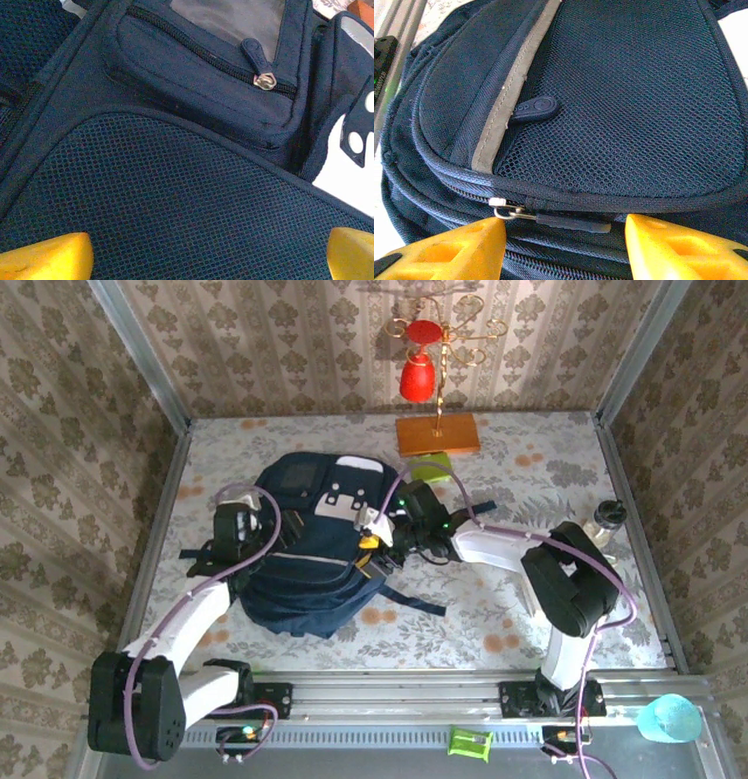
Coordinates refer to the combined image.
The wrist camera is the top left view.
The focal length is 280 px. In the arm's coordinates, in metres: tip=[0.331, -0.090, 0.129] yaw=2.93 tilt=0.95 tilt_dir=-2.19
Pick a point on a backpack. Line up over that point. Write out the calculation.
Backpack: pixel (187, 206)
Going straight down, the gripper lands at: (179, 247)
Offset right in the picture ≈ 0.003 m
Offset up in the picture ≈ 0.017 m
Picture right, in the arm's axes = (cos(yaw), sin(yaw)) = (cos(2.93), sin(2.93)) = (-0.978, 0.210)
Picture up, in the arm's axes = (-sin(yaw), cos(yaw)) = (-0.210, -0.978)
Move = offset right × picture right + offset up × picture up = 0.003 × (-0.978, 0.210) + 0.017 × (-0.210, -0.978) = (-0.007, -0.016) m
Target = tip + move = (0.331, -0.090) + (-0.007, -0.016) = (0.324, -0.106) m
Distance to move = √((-0.007)² + (-0.016)²) = 0.017 m
Lined up before the move (within 0.02 m)? 0.017 < 0.02, so yes
